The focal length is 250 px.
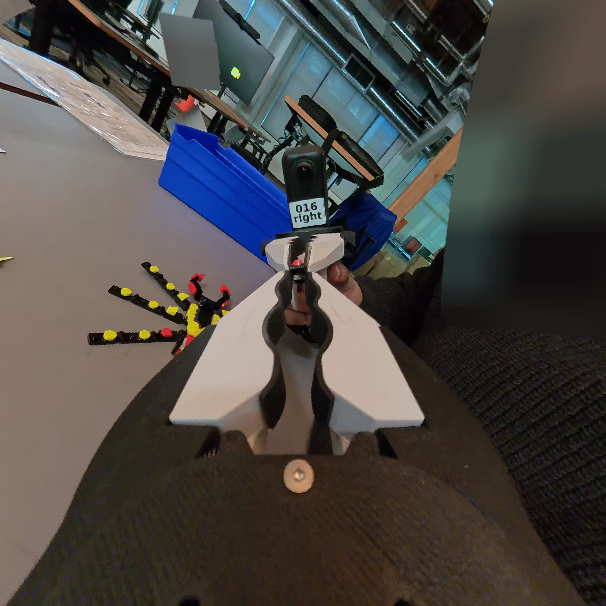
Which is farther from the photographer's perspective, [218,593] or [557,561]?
[557,561]

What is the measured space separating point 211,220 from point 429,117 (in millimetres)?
5423

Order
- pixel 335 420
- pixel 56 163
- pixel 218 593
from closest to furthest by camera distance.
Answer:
pixel 218 593 < pixel 335 420 < pixel 56 163

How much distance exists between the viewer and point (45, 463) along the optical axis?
131 millimetres

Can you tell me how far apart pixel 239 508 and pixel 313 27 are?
662.5cm

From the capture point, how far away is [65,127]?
37.7cm

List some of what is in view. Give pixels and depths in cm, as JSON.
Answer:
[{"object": "blue bin", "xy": [223, 193], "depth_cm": 44.0}, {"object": "grey table", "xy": [82, 213], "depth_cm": 27.4}, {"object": "printed sheet", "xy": [92, 104], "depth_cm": 50.3}]

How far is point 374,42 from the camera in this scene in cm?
385.0

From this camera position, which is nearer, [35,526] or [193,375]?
[193,375]

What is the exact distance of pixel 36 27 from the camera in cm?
152.7

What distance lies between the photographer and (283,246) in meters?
0.176

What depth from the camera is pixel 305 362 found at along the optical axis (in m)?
0.354

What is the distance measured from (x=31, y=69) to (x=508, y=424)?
805 millimetres

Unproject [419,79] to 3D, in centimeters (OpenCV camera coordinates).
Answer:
(179.9, -345.0, 392.2)

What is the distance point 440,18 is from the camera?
10.137 feet

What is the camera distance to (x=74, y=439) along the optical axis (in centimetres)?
14.4

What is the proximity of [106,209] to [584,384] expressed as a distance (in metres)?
0.445

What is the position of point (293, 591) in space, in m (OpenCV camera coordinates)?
(-0.001, 0.043, 0.038)
